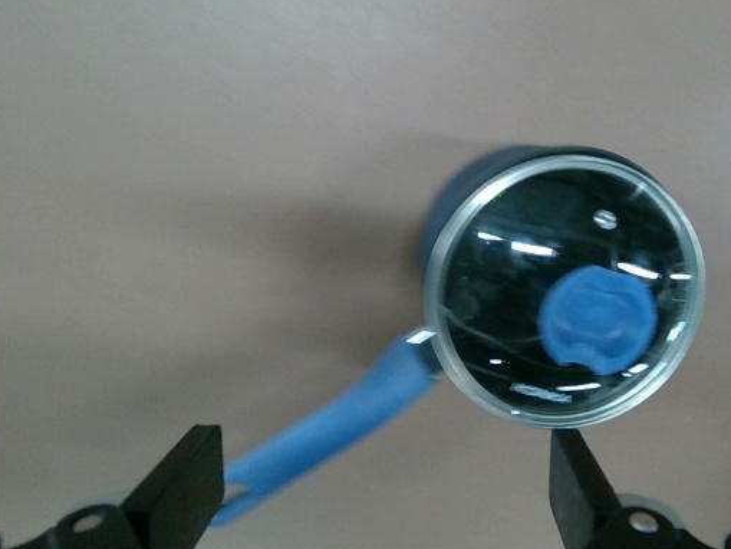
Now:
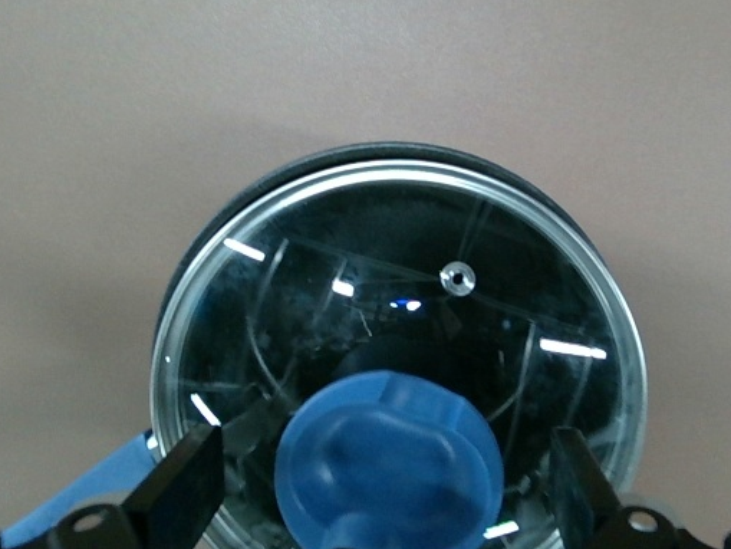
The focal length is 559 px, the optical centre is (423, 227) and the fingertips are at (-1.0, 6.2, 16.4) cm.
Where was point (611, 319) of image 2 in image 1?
[682, 236]
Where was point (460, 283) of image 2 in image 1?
[607, 222]
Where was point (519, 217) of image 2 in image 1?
[631, 183]
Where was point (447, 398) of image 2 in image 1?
[621, 276]
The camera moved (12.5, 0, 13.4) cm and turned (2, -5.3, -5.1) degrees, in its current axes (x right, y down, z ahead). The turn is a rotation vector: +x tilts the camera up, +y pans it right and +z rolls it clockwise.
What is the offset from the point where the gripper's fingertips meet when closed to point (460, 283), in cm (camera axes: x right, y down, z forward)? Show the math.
In image 1: (607, 222)
Lens distortion: small
Corrected for the turn = (607, 222) rotated by (-2, 5.3, 5.1) degrees = (665, 261)
Parallax in x = 665 - 460 = 205 px
Pixels from centre = 665 - 423 = 242 px
Depth = (focal length * move right - pixels from centre * move ahead) / parallax = (559 * 12.5 - 242 * 13.4) / 205 = (6987.5 - 3242.8) / 205 = 3744.7 / 205 = 18.3 cm
Right of the camera = (x - centre x) * depth / focal length = (460 - 423) * 18.3 / 559 = 1.2 cm
Down from the camera = (y - centre y) * depth / focal length = (283 - 227) * 18.3 / 559 = 1.8 cm
From the fingertips = (right, down, depth) - fingertips = (1.2, 1.8, 18.3) - (-1.0, 6.2, 16.4) = (2.2, -4.4, 1.9) cm
Between the fingers? no
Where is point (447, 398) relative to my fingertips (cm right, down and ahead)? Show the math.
In image 1: (621, 276)
Lens distortion: small
Corrected for the turn = (621, 276) rotated by (-2, 5.3, 5.1) degrees = (676, 319)
Parallax in x = 676 - 447 = 229 px
Pixels from centre = 676 - 423 = 253 px
Depth = (focal length * move right - pixels from centre * move ahead) / parallax = (559 * 12.5 - 253 * 13.4) / 229 = (6987.5 - 3390.2) / 229 = 3597.3 / 229 = 15.7 cm
Right of the camera = (x - centre x) * depth / focal length = (447 - 423) * 15.7 / 559 = 0.7 cm
Down from the camera = (y - centre y) * depth / focal length = (398 - 227) * 15.7 / 559 = 4.8 cm
From the fingertips = (right, down, depth) - fingertips = (0.7, 4.8, 15.7) - (-1.0, 6.2, 16.4) = (1.7, -1.4, -0.7) cm
Between the fingers? maybe
